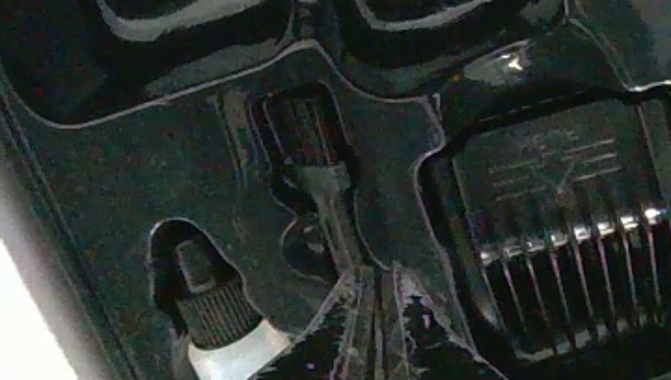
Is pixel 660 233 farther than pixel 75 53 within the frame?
No

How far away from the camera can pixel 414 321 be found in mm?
111

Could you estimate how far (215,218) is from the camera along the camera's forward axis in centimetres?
15.6

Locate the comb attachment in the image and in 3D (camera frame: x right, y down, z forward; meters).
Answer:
[571, 235], at (0.048, 0.009, 0.162)

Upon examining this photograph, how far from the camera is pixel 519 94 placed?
0.521 ft

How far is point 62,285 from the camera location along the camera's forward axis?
0.159m

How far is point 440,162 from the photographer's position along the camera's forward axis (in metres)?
0.156

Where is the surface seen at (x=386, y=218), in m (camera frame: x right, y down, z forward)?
(0.010, 0.006, 0.155)

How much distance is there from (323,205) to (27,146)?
0.183 feet

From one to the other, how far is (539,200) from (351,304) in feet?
0.190

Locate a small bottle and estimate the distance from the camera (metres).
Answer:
(213, 319), 0.164 metres

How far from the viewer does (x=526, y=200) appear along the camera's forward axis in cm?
16.0

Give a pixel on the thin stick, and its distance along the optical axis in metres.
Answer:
(317, 168), 0.152 metres

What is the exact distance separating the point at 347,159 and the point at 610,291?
0.206ft

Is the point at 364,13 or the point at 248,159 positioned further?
the point at 364,13

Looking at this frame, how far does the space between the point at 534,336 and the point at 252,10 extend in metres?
0.094

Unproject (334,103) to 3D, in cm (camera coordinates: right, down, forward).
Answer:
(0.0, -1.6, 14.7)

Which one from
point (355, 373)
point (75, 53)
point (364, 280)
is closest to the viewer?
point (355, 373)

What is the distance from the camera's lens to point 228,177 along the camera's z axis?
6.04 inches

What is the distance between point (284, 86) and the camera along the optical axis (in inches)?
5.79
